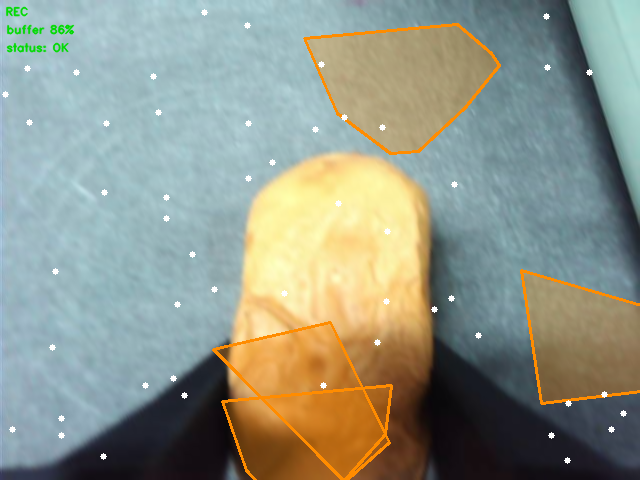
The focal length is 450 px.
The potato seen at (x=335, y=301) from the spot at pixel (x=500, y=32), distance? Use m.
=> 0.136 m
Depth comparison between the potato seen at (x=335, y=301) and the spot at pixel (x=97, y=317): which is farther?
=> the spot at pixel (x=97, y=317)
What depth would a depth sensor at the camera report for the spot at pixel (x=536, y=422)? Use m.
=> 0.077 m
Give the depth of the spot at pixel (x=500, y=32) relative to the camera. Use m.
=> 0.170 m
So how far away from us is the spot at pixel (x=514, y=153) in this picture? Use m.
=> 0.160 m
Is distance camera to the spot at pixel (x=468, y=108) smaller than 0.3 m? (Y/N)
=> Y
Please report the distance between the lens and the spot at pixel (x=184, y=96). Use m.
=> 0.157 m
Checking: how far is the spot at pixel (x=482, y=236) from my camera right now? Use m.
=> 0.153 m
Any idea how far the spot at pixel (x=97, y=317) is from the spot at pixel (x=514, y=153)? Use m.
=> 0.149 m
